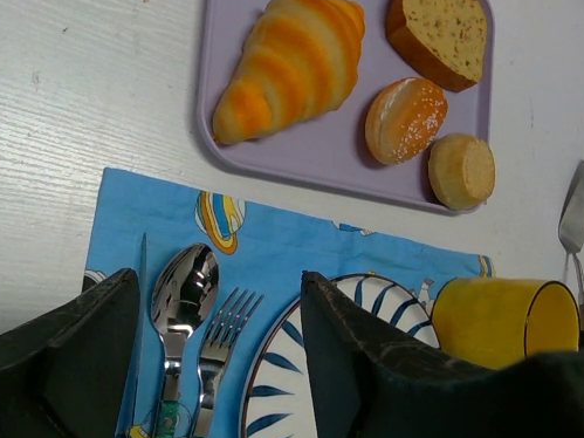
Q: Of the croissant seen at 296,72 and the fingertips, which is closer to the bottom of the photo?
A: The fingertips are nearer the bottom of the photo than the croissant seen at 296,72.
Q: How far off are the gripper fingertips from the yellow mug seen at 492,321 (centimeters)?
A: It measures 30.5 cm.
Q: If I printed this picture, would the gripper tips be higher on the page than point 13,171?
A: No.
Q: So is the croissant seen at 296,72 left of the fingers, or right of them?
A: Looks like right.
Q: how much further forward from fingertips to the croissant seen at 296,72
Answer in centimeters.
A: It's 17.7 cm.
